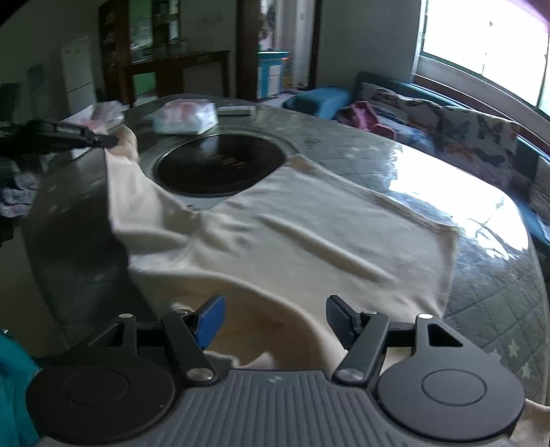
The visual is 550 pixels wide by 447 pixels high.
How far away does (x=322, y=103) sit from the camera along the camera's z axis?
1.253m

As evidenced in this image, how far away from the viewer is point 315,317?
0.689ft

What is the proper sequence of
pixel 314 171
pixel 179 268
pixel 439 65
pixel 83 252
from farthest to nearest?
pixel 439 65 → pixel 314 171 → pixel 83 252 → pixel 179 268

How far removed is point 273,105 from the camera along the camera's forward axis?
2.960 metres

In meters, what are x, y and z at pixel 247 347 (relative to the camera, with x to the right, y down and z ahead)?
(-0.021, 0.086, 0.190)

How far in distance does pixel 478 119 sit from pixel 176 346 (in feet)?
6.478

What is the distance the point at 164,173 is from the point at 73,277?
23.5 centimetres

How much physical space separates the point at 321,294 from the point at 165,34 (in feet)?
12.303

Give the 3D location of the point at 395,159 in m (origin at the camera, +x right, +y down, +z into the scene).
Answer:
(0.253, -0.166, 0.473)

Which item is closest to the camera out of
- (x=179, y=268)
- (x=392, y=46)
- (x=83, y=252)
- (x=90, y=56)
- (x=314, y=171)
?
(x=179, y=268)

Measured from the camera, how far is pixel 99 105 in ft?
1.788

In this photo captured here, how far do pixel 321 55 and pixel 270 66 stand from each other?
143.0cm

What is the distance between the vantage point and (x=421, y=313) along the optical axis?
20.9 centimetres

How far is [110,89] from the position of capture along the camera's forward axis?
10.385ft

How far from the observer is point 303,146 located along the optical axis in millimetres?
478

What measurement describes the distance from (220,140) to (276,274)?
36.6 cm

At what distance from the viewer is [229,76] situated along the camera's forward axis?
87.63 inches

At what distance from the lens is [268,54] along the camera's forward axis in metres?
2.539

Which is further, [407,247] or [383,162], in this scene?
[383,162]

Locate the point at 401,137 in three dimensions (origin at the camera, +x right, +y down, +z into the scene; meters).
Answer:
(0.783, -0.625, 1.346)

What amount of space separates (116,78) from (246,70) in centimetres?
263.4

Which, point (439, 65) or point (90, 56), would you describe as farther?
point (90, 56)

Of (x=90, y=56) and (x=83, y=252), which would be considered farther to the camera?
(x=90, y=56)
